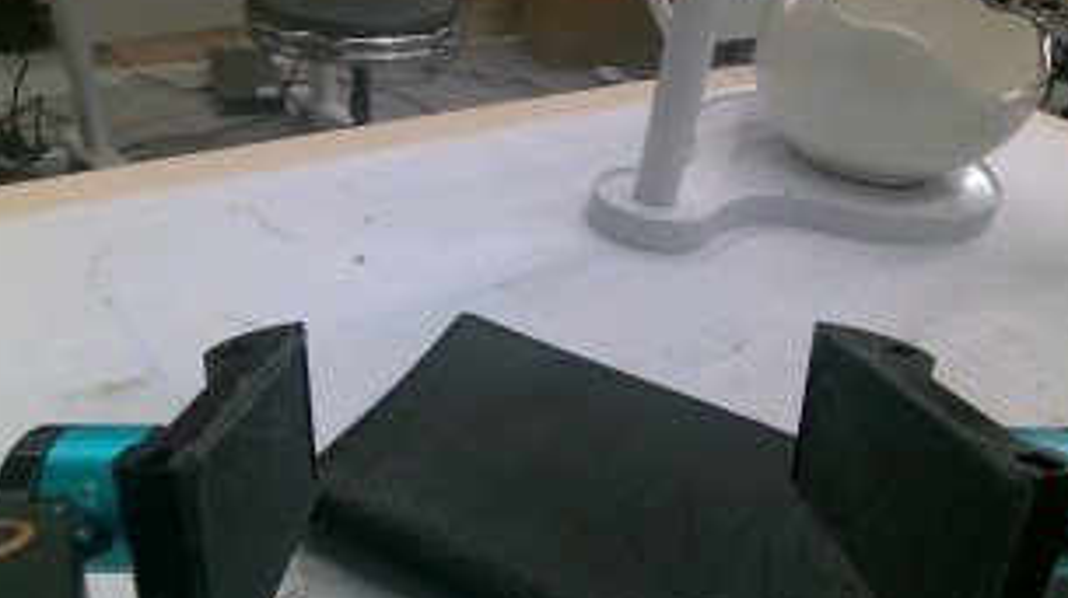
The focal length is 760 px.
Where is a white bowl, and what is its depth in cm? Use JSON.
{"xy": [901, 64], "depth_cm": 32.4}
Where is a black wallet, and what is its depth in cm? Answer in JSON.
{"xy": [576, 491], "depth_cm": 19.2}
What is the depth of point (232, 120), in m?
1.933
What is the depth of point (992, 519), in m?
0.074
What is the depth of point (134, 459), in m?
0.073
